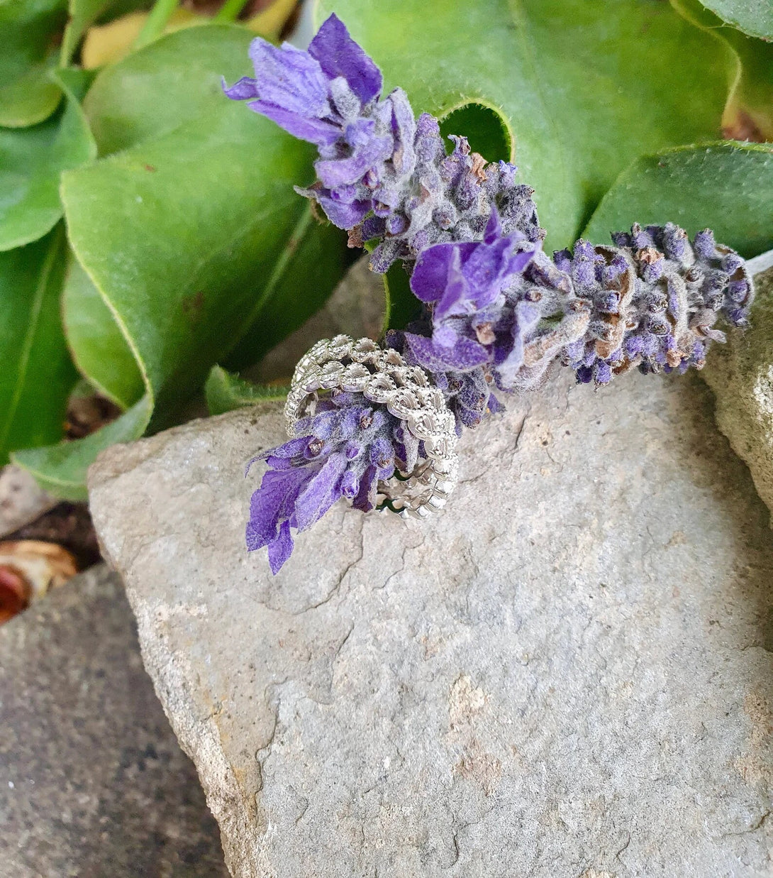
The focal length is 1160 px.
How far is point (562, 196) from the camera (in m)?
0.15
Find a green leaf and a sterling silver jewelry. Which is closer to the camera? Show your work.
Green leaf: at (181, 236), depth ≈ 16.8 cm
Sterling silver jewelry: at (398, 402), depth ≈ 12.8 cm
Comparison: 12.8 < 16.8
Closer to the camera: sterling silver jewelry
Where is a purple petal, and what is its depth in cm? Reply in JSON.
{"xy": [299, 124], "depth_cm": 11.6}
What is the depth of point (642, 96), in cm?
15.2
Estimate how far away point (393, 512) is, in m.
0.15
